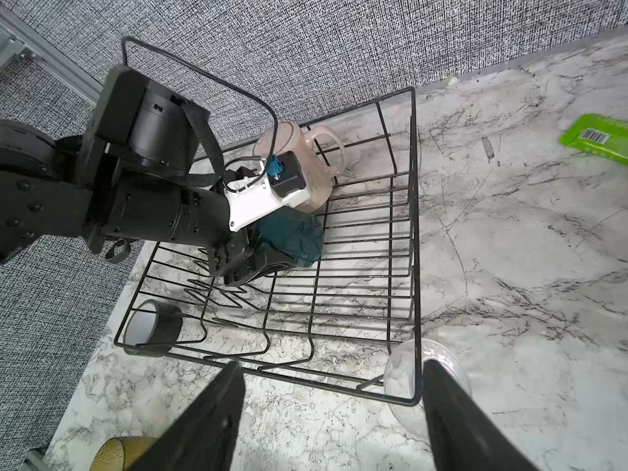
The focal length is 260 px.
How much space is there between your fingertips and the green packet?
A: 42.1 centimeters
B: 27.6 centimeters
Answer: A
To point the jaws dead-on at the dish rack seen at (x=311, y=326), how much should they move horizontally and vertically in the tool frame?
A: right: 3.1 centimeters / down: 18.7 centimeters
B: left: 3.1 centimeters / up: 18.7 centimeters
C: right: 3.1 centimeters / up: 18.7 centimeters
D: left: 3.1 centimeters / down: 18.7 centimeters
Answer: D
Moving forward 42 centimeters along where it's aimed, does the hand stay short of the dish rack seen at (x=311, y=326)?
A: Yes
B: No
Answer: B
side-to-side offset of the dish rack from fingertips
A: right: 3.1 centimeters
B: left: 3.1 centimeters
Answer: B
